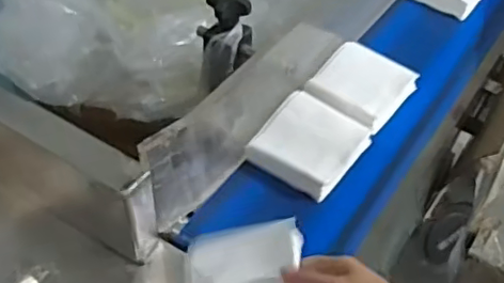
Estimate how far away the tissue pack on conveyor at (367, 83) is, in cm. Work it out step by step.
Edges: (325, 62), (399, 109)
Real span ≈ 9.7 cm
Span in the image = √((399 - 325)² + (109 - 62)²) = 88 px
Focal length ≈ 630 px
Distance = focal length · real span / span in the image = 630 · 9.7 / 88 = 69.4 cm
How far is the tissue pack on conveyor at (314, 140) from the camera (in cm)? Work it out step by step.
Edges: (266, 121), (349, 169)
Real span ≈ 9.7 cm
Span in the image = √((349 - 266)² + (169 - 121)²) = 96 px
Distance = focal length · real span / span in the image = 630 · 9.7 / 96 = 63.7 cm
